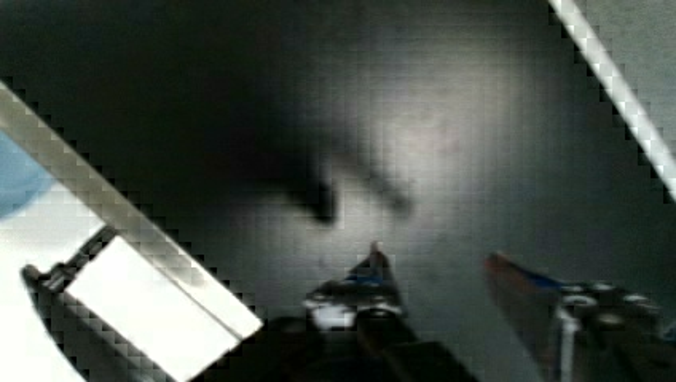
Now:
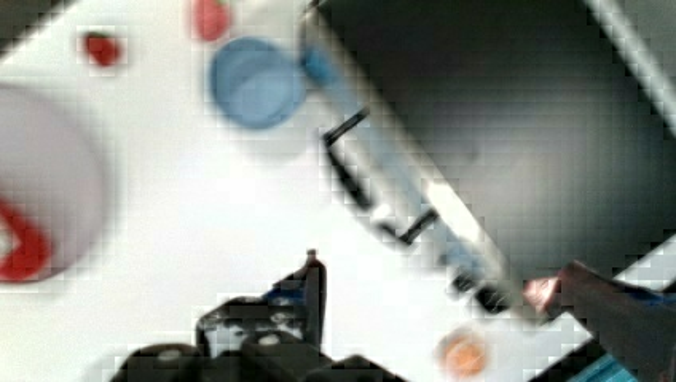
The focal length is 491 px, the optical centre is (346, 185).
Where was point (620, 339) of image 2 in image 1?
on the gripper
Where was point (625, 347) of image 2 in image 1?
on the gripper
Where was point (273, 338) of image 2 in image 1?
on the gripper
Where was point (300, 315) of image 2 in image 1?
on the gripper
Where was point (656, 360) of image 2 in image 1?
on the gripper
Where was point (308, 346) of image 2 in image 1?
on the gripper
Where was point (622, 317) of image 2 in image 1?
on the gripper
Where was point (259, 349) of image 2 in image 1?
on the gripper
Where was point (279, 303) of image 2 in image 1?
on the gripper
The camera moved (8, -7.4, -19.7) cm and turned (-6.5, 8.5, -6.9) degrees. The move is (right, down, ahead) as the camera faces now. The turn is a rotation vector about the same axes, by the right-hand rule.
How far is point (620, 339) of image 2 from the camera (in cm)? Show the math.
Match in image 1: it moves with the camera, so can't triangulate
Estimated depth ≈ 13.6 cm
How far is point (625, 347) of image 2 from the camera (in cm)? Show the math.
Match in image 1: it moves with the camera, so can't triangulate
Estimated depth ≈ 13.4 cm
